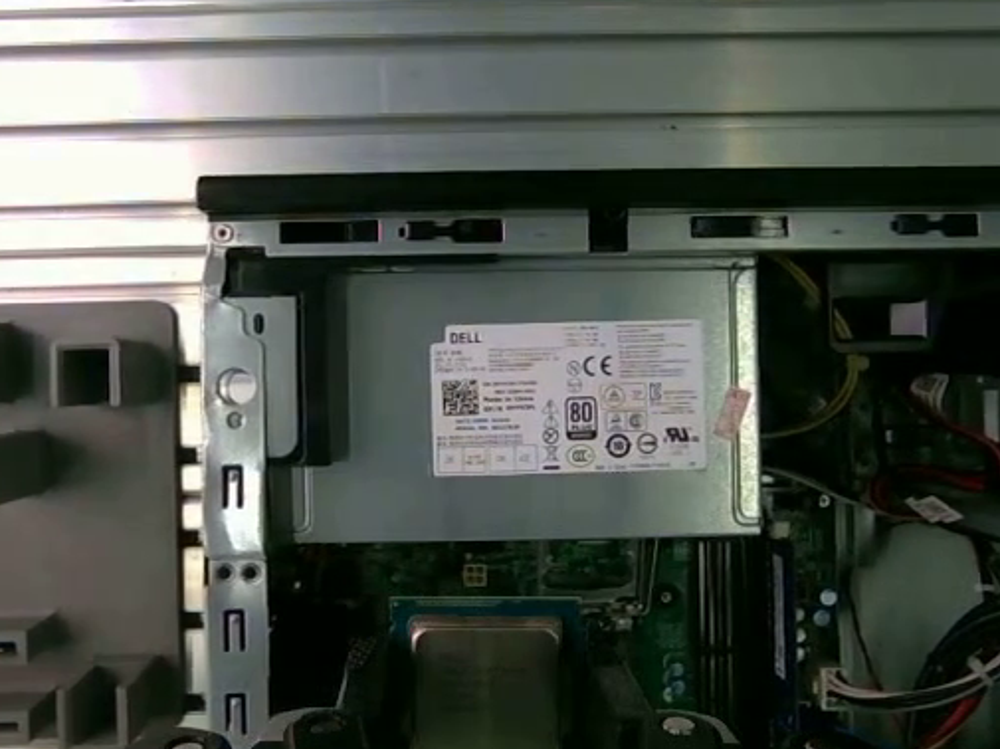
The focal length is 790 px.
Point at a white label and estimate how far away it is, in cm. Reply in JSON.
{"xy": [575, 395], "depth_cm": 22.3}
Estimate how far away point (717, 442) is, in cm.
22.2
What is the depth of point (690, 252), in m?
0.22
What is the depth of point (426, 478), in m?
0.22
